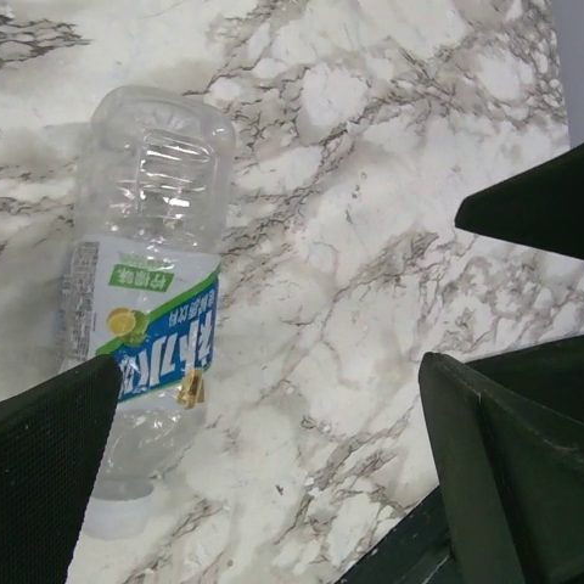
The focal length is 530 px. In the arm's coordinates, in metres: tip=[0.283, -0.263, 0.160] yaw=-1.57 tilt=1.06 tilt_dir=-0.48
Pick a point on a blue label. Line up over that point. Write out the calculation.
Blue label: pixel (155, 353)
Where the gripper would land: (139, 345)
Gap right in the image ~ 0.007 m
Gap up in the image ~ -0.004 m
Image right, in the arm's axes = (cos(yaw), sin(yaw)) = (cos(-1.57), sin(-1.57)) = (0.001, -1.000)
Image up, in the arm's axes = (-sin(yaw), cos(yaw)) = (1.000, 0.001)
Move = gap right * image right + gap up * image up = 0.007 * (0.001, -1.000) + (-0.004) * (1.000, 0.001) = (-0.004, -0.007) m
Target = tip + move = (0.283, -0.263) + (-0.004, -0.007) = (0.279, -0.270) m
Distance to move = sqrt((-0.004)**2 + (-0.007)**2) = 0.008 m
Lined up already (within 0.02 m)? 0.008 < 0.02, so yes
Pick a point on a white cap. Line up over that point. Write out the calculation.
White cap: pixel (116, 517)
Where the gripper would land: (139, 345)
Gap right in the image ~ 0.014 m, after correcting for the viewing angle (in raw pixels, the point is left of the landing spot)
Gap up in the image ~ -0.095 m
Image right, in the arm's axes = (cos(yaw), sin(yaw)) = (cos(-1.57), sin(-1.57)) = (0.001, -1.000)
Image up, in the arm's axes = (-sin(yaw), cos(yaw)) = (1.000, 0.001)
Move = gap right * image right + gap up * image up = 0.014 * (0.001, -1.000) + (-0.095) * (1.000, 0.001) = (-0.095, -0.014) m
Target = tip + move = (0.283, -0.263) + (-0.095, -0.014) = (0.188, -0.277) m
Distance to move = sqrt((-0.095)**2 + (-0.014)**2) = 0.096 m
Lined up already (within 0.02 m)? 0.096 >= 0.02, so no
